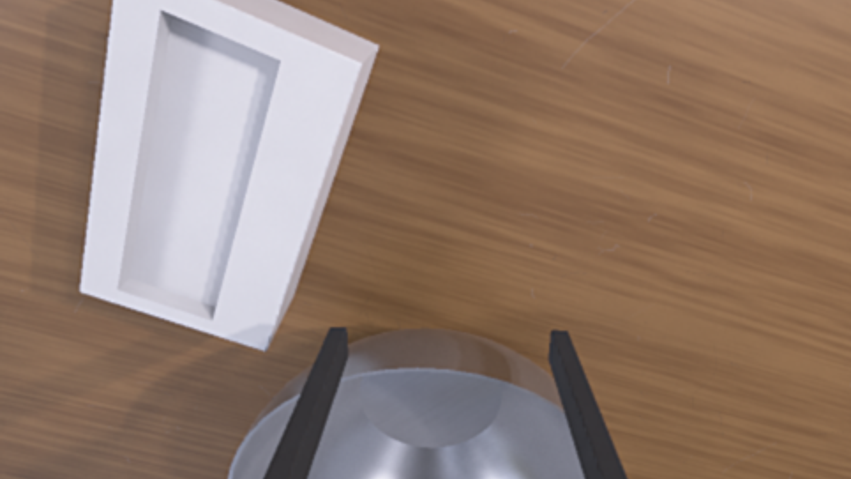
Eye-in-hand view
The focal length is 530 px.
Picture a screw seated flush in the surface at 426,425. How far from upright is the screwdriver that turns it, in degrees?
0
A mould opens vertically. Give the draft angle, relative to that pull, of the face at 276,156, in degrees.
90
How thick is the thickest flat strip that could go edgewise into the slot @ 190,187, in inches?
1.3
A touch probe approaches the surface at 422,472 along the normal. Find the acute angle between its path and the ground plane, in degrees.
47
